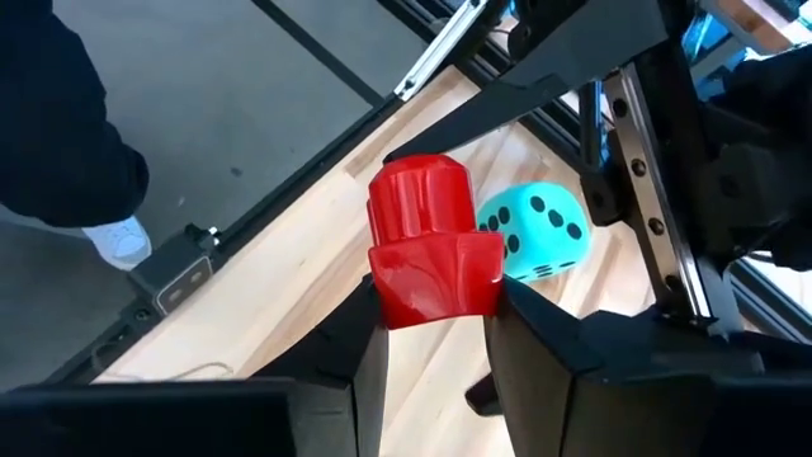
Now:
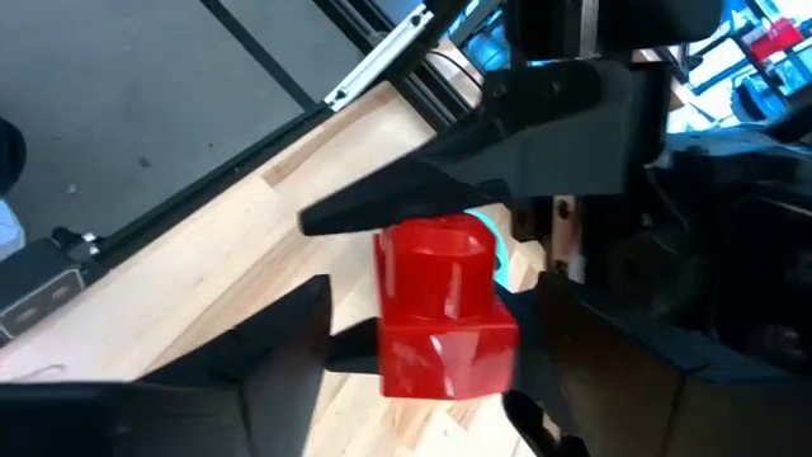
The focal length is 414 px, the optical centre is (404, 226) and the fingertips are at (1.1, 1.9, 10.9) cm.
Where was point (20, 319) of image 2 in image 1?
[172, 298]
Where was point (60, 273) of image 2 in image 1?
[195, 260]
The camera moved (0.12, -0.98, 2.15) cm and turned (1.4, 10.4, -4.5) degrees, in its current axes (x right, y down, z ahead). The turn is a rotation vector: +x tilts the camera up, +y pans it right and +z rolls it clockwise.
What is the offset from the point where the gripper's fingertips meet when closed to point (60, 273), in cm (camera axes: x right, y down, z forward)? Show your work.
In image 1: (195, 260)
Lens distortion: small, but the shift is too small to rely on once the turn is undone
Depth ≈ 22.7 cm
Right of the camera ≈ -19.2 cm
Down from the camera ≈ 2.6 cm
From the fingertips = (right, down, depth) − fingertips = (-19.2, 2.6, 22.7) − (1.1, 1.9, 10.9) = (-20.3, 0.7, 11.8) cm
Between the fingers? no
